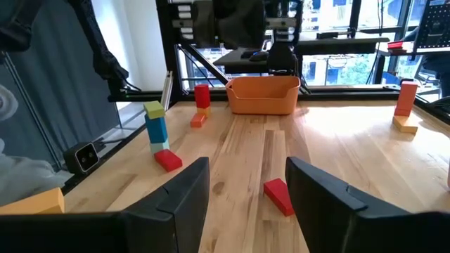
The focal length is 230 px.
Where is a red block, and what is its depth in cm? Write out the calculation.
Location: (169, 161)
Edges: (162, 166), (174, 153)
Apparent span = sqrt((174 - 162)^2 + (166 - 153)^2) = 18 px
True span: about 3.3 cm
Distance from the camera = focal length * true span / apparent span = 230 * 3.3 / 18 = 42.2 cm
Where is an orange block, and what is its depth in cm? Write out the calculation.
Location: (408, 88)
Edges: (402, 115), (410, 81)
Apparent span = sqrt((410 - 402)^2 + (115 - 81)^2) = 35 px
True span: about 8.0 cm
Distance from the camera = focal length * true span / apparent span = 230 * 8.0 / 35 = 52.6 cm
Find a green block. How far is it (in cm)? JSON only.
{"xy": [153, 108], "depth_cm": 42.2}
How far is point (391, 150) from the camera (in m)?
0.438
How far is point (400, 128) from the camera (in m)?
0.502
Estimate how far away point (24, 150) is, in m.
1.752
